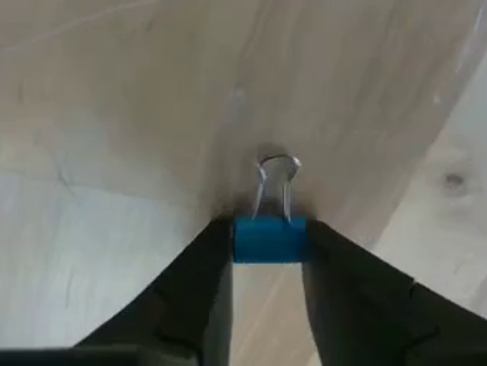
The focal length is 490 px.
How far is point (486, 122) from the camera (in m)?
0.097
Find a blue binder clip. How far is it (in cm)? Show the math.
Location: (268, 234)
Endpoints: (269, 155), (269, 262)
Apparent size = 262 - 155 = 107 px
Actual size ~ 2.2 cm
Depth = focal length * actual size / apparent size = 490 * 2.2 / 107 = 10.1 cm
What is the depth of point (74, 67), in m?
0.085
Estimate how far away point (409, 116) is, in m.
0.095
